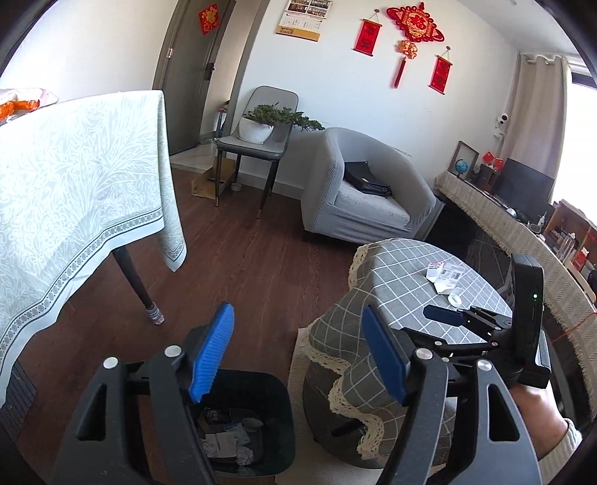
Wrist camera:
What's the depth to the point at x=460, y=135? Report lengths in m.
Roughly 1.36m from the viewpoint.

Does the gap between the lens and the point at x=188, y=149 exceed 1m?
Yes

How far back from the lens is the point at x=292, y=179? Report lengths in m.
Approximately 1.74m.

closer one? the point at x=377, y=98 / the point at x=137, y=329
The point at x=137, y=329, I think.

